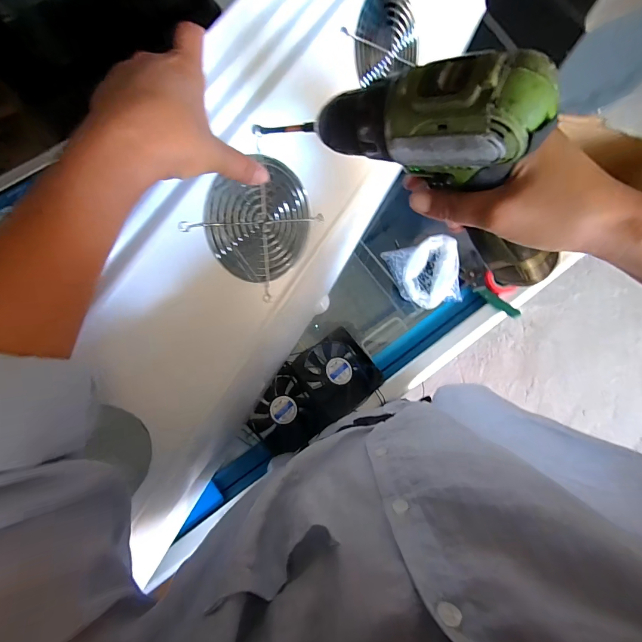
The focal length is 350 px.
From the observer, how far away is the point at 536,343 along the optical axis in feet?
4.841

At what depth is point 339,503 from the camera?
25.5 centimetres

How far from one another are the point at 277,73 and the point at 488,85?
0.213 metres

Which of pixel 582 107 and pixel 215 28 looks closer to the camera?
pixel 215 28

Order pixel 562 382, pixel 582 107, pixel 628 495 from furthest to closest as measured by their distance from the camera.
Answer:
pixel 582 107 > pixel 562 382 > pixel 628 495

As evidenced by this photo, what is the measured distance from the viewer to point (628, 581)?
15.9 cm

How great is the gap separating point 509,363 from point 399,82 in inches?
58.73

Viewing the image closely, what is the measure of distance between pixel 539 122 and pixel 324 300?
430mm

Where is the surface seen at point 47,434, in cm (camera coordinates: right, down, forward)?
(-16.2, 6.7, 19.8)

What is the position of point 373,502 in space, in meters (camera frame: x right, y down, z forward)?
(0.037, 0.132, 0.252)

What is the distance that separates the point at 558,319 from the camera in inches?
57.89

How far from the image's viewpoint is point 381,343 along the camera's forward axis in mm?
706

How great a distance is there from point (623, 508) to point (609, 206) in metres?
0.181

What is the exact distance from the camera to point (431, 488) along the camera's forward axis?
245mm

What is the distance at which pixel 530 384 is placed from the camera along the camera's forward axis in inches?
56.57

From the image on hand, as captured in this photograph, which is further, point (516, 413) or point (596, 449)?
point (516, 413)

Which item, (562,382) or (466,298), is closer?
(466,298)

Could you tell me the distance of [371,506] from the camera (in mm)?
247

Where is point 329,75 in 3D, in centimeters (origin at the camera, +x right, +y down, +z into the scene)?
(0.7, -23.2, 33.5)

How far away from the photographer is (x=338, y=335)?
61.2cm

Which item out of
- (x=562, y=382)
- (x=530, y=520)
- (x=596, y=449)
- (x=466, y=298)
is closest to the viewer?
(x=530, y=520)

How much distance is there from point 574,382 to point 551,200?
1.538m

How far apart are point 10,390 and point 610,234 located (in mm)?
345
